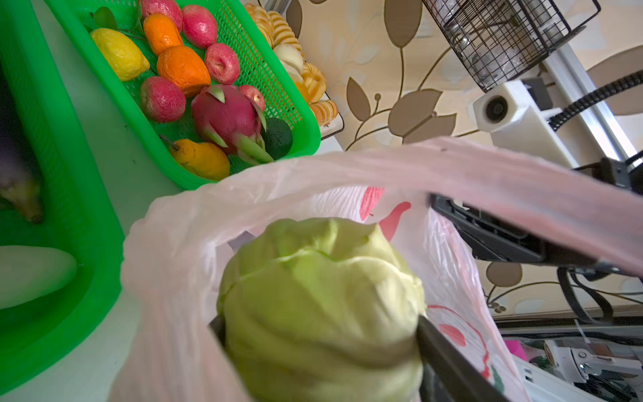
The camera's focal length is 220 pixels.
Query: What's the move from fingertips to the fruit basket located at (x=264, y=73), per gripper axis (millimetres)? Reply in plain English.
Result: Shift 98 mm to the left, 100 mm up and 407 mm forward.
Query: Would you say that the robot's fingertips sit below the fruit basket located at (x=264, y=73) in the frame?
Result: Yes.
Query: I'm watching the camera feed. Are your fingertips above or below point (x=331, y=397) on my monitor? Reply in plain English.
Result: The fingertips appear above point (x=331, y=397) in the image.
